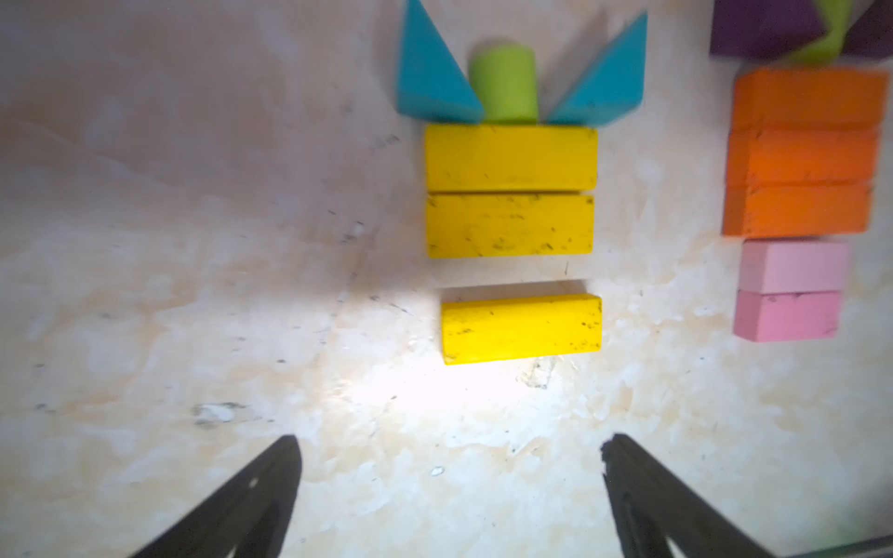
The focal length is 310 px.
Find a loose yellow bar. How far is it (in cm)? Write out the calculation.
Position in the image: (522, 328)
Opposite edges: (442, 334), (601, 323)
Size in the image = sqrt((601 - 442)**2 + (334 - 323)**2) = 159 px
Real size ~ 9.0 cm
Distance = focal length * real size / size in the image = 310 * 9.0 / 159 = 17.5 cm
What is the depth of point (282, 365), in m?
0.171
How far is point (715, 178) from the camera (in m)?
0.192
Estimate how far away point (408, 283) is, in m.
0.174
